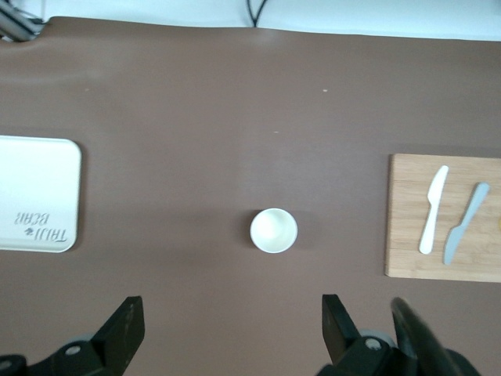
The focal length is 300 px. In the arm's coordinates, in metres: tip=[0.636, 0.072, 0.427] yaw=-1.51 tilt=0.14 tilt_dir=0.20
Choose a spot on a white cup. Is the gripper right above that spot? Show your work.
White cup: at (274, 227)
Going straight down, the gripper lands at: (249, 223)
Error right in the image ≈ 0.050 m
Error up in the image ≈ -0.007 m
Image right, in the arm's axes = (cos(yaw), sin(yaw)) = (cos(-1.51), sin(-1.51)) = (0.061, -0.998)
Image up, in the arm's axes = (-sin(yaw), cos(yaw)) = (0.998, 0.061)
Move = error right * image right + error up * image up = 0.050 * (0.061, -0.998) + (-0.007) * (0.998, 0.061) = (-0.004, -0.050) m
Target = tip + move = (0.636, 0.072) + (-0.004, -0.050) = (0.632, 0.022) m
Length of the move = sqrt((-0.004)^2 + (-0.050)^2) = 0.050 m
Lined up (within 0.02 m)? 0.050 >= 0.02, so no
